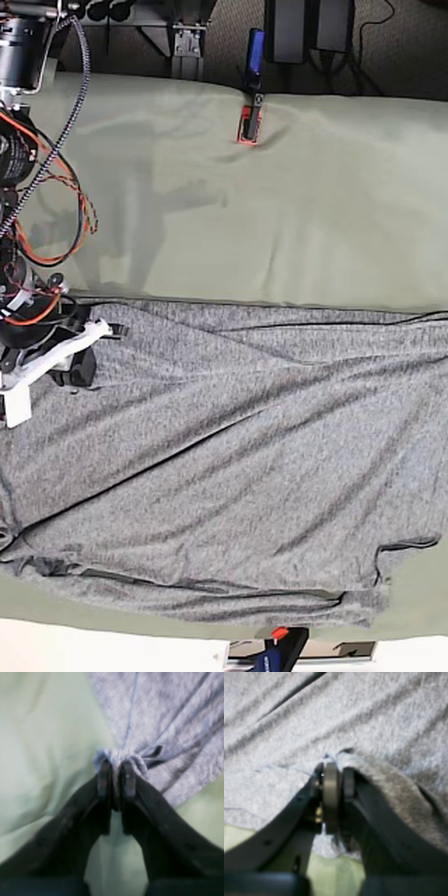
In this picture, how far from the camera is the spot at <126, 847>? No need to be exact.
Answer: ~18 cm
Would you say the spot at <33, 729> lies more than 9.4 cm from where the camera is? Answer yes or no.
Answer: yes
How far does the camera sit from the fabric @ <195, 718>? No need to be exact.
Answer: ~16 cm
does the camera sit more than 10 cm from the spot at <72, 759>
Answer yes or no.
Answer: yes
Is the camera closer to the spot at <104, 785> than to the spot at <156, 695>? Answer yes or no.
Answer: yes
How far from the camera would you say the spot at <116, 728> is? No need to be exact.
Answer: ~18 cm
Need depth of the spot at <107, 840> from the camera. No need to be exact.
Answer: ~19 cm
